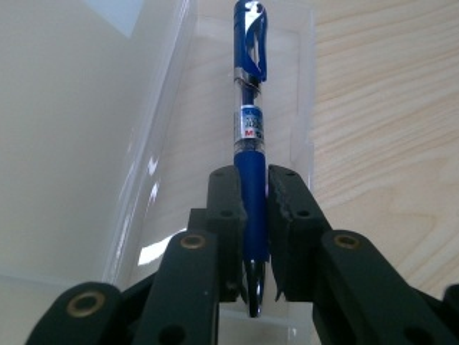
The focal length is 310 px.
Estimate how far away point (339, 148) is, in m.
0.16
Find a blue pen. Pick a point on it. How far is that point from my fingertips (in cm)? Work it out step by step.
Where the fingertips would meet: at (249, 193), depth ≈ 11.4 cm
Blue pen: at (253, 233), depth ≈ 9.4 cm
Ahead = object depth - fingertip depth = 9.4 - 11.4 = -2.0 cm
Right of the fingertips ≈ 0.0 cm
Down from the fingertips ≈ 1.1 cm
Straight-line distance = √(ahead² + right² + down²) = √((-2.0)² + 0.0² + 1.1²) = 2.3 cm
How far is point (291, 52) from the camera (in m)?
0.19
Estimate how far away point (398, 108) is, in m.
0.18
